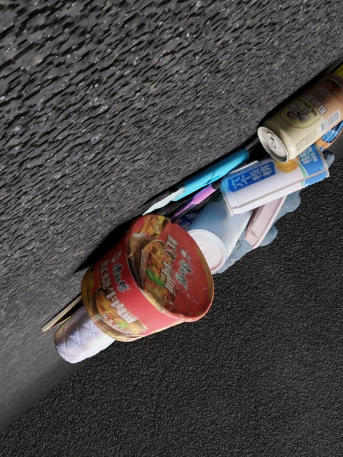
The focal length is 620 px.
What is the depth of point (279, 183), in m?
0.770
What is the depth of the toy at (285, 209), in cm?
127.0
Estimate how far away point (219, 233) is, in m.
0.838
